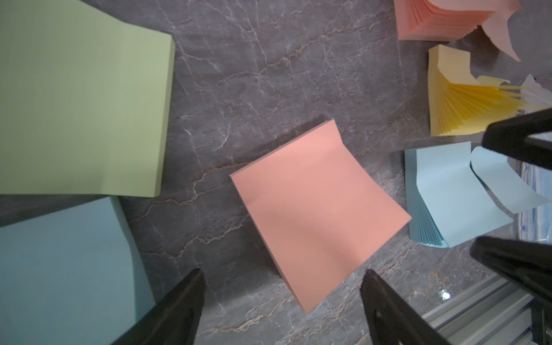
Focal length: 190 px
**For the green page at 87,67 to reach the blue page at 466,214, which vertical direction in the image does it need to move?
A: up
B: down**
B: down

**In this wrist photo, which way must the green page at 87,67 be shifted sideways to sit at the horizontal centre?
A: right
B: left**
A: right

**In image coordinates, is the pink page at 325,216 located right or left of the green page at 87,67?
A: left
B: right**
B: right

